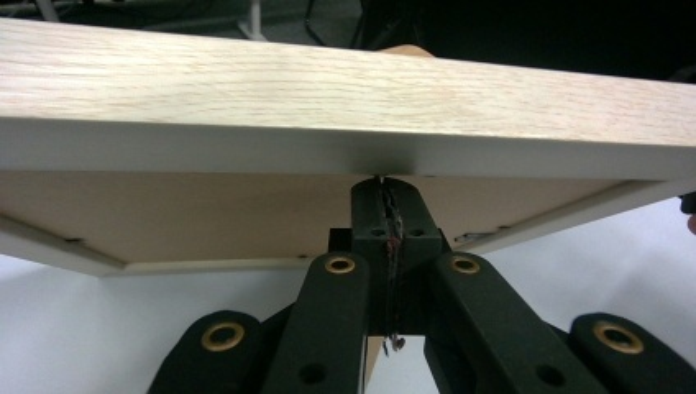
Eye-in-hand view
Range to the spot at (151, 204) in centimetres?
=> ~14.9 cm.
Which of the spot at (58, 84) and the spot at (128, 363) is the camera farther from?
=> The spot at (128, 363).
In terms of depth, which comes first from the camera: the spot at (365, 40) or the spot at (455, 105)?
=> The spot at (455, 105).
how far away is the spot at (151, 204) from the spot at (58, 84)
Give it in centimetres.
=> ~9.0 cm.
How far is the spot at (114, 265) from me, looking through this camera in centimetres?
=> ~21.7 cm.
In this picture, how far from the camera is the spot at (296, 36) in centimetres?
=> ~177.1 cm.
